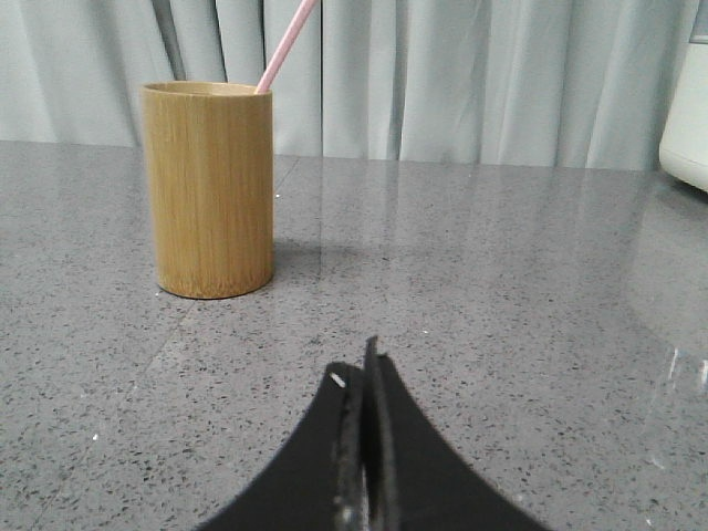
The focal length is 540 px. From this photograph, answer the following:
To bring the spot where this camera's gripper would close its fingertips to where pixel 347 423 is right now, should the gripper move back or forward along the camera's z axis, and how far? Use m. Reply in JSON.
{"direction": "back", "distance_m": 0.030}

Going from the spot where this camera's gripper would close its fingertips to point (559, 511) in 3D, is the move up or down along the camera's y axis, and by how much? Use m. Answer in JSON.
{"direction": "down", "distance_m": 0.067}

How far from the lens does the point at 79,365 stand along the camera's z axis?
28.9cm

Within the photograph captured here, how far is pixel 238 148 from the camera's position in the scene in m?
0.331

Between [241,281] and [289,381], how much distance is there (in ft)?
0.340

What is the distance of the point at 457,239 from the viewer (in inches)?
19.05

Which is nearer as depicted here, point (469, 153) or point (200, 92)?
point (200, 92)

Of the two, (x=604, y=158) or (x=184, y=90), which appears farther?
(x=604, y=158)

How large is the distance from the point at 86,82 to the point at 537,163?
629 millimetres

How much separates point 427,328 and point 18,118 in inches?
28.58

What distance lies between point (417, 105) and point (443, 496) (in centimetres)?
71.0

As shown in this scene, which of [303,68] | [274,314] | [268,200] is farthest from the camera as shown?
[303,68]

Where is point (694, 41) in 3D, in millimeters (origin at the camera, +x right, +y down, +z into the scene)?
(386, -238, 617)

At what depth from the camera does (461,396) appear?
274mm

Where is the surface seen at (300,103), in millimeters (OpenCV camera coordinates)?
(-69, -204, 746)

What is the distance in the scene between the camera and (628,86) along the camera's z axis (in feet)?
2.318

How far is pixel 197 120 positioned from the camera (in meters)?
0.316

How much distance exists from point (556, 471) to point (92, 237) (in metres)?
0.395

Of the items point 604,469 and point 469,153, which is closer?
point 604,469

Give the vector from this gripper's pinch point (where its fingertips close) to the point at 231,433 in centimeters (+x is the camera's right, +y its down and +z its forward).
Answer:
(-5.6, 4.9, 12.8)

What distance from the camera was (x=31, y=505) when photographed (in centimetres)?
20.5

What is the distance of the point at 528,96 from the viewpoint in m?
0.721

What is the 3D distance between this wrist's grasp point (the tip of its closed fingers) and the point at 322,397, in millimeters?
23

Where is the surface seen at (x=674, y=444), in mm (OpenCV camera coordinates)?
(146, 86, 247)

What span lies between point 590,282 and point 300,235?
0.777 ft

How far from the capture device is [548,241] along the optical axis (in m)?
0.485

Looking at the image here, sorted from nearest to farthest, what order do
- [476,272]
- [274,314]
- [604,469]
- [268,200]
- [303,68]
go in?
1. [604,469]
2. [274,314]
3. [268,200]
4. [476,272]
5. [303,68]
